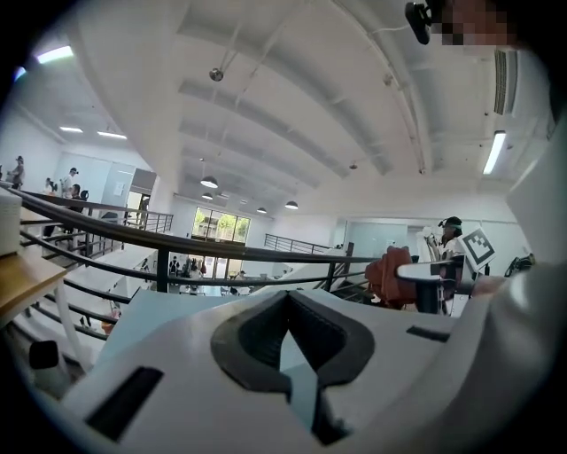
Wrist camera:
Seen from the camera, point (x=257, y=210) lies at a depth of 24.7 feet.
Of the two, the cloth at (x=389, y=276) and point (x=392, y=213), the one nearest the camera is the cloth at (x=389, y=276).
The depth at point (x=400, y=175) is 11.3 feet.
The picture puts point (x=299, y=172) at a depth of 17.1 feet.
